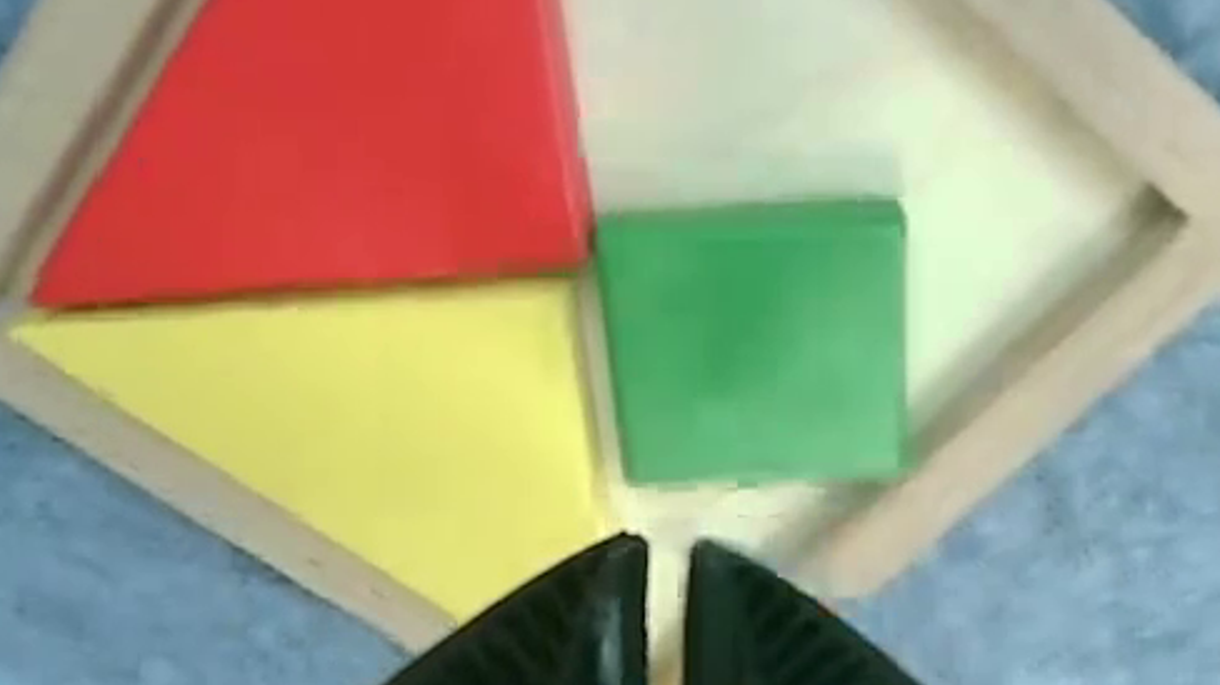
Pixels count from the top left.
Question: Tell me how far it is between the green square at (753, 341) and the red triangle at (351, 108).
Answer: 2.0 inches

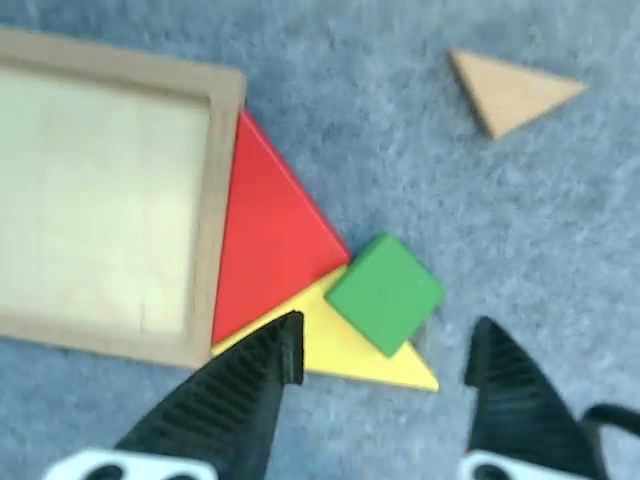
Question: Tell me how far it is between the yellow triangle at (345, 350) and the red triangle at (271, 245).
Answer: 2.1 inches

